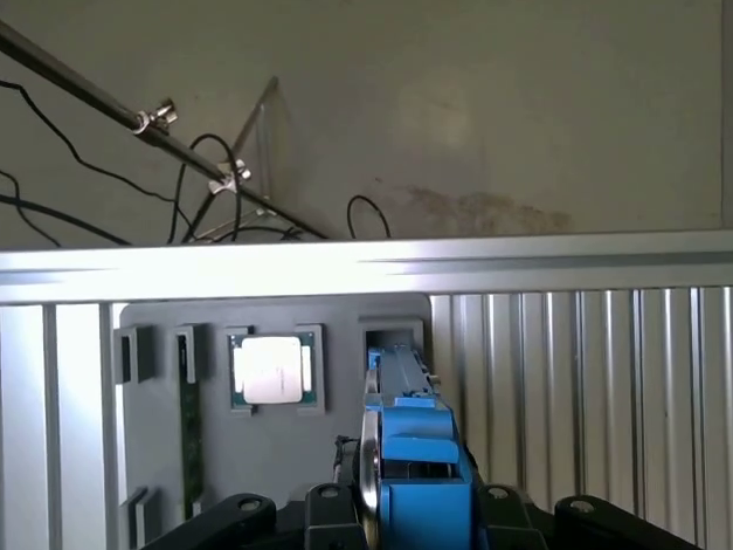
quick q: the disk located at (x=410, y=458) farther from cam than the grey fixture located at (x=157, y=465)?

nope

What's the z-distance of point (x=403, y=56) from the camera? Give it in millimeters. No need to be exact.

1168

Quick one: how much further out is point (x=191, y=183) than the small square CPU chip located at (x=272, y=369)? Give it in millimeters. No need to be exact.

891

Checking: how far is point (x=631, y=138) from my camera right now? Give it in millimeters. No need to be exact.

1158

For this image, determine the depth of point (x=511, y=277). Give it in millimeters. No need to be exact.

311

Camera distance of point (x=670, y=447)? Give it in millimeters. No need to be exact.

310

